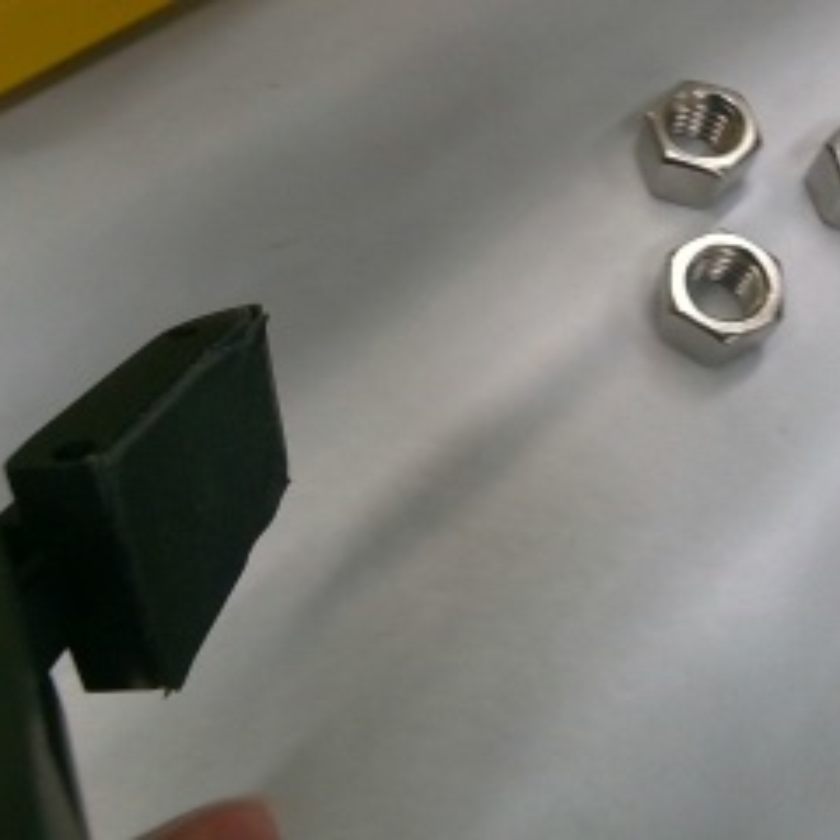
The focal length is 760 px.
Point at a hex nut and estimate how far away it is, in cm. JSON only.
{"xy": [722, 260], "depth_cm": 14.1}
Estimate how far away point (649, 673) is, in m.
0.124
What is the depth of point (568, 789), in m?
0.118
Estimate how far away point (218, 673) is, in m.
0.122
